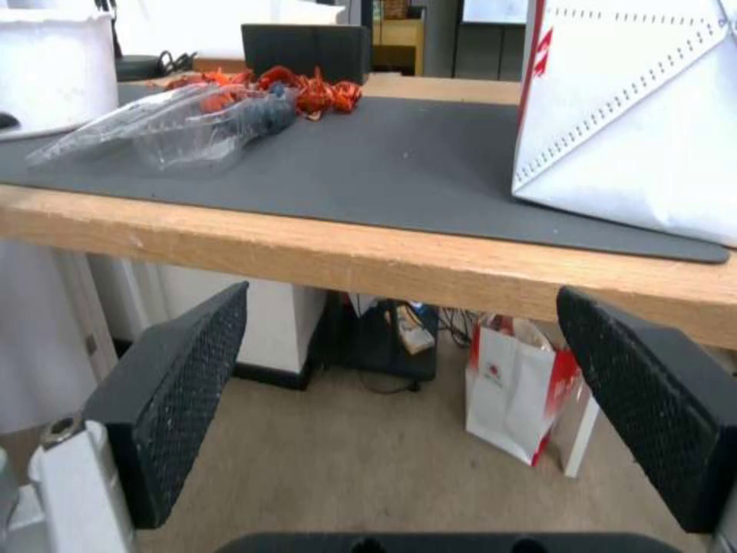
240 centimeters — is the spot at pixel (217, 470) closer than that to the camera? yes
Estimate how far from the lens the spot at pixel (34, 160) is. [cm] 32.6 centimeters
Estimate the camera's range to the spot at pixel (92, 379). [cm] 114.5 centimeters
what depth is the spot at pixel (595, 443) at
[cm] 111.8 centimeters
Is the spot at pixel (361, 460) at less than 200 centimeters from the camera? yes
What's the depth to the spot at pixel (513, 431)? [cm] 104.9 centimeters
